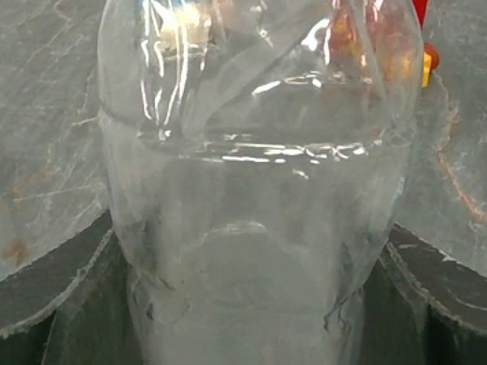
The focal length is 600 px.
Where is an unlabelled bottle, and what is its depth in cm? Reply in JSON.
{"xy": [257, 66], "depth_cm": 8.5}
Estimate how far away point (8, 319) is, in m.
0.070
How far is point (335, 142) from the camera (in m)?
0.086
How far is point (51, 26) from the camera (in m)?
0.642
